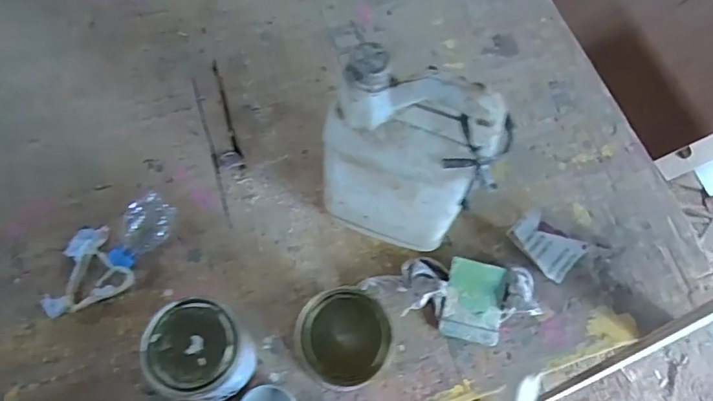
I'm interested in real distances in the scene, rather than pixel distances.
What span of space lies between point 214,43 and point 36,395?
60.2cm

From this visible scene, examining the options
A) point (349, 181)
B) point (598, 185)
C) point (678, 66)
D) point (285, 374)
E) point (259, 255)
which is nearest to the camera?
point (349, 181)

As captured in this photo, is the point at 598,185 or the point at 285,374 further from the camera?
the point at 598,185

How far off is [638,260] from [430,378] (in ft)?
1.223

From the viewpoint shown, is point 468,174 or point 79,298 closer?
point 468,174

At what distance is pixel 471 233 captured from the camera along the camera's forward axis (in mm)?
752

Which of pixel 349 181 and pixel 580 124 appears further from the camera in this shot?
pixel 580 124

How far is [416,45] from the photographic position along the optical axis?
0.903m

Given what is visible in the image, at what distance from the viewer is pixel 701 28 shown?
127.8 centimetres

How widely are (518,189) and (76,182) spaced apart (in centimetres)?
68.9

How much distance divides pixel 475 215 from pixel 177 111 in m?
0.502

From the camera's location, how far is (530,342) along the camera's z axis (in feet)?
2.254

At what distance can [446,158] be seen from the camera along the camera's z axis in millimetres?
497

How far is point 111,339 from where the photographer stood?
655 mm

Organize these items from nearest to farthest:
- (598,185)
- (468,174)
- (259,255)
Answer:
(468,174) → (259,255) → (598,185)

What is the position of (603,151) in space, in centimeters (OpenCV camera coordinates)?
(41.4, -8.3, 82.8)

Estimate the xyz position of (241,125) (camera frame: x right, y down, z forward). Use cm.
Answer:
(-18.9, -12.3, 80.9)

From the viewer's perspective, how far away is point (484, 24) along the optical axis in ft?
3.035

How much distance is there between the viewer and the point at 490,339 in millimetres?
677

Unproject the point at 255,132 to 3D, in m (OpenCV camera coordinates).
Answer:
(-0.165, -0.111, 0.804)

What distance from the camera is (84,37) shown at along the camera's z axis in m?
0.838

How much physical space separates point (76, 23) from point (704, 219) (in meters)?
1.861

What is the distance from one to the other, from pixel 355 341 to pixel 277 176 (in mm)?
302
